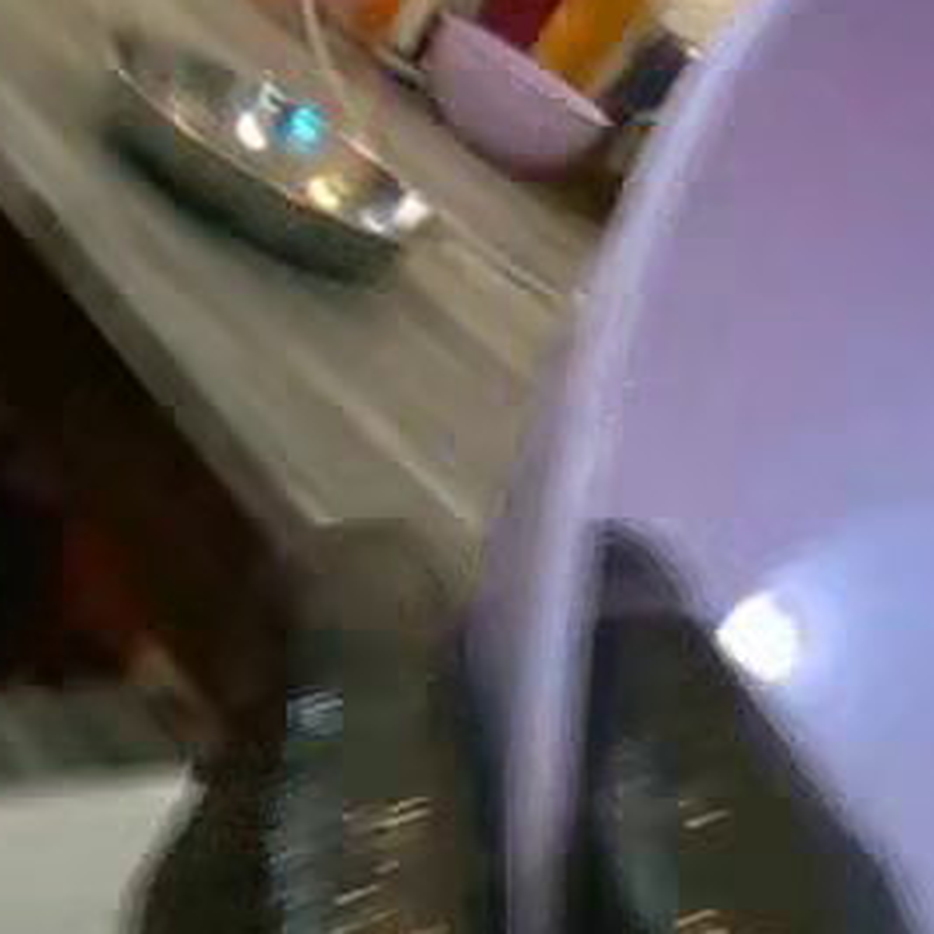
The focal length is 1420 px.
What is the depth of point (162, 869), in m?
0.066
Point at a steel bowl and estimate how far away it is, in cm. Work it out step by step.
Location: (253, 155)
Edge pixels: (113, 73), (407, 243)
Apparent size = √((407 − 113)² + (243 − 73)²) = 340 px
Actual size ≈ 13.1 cm
Depth = focal length × actual size ÷ apparent size = 1420 × 13.1 ÷ 340 = 54.7 cm
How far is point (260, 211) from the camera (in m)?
0.521
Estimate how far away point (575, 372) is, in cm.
7.1
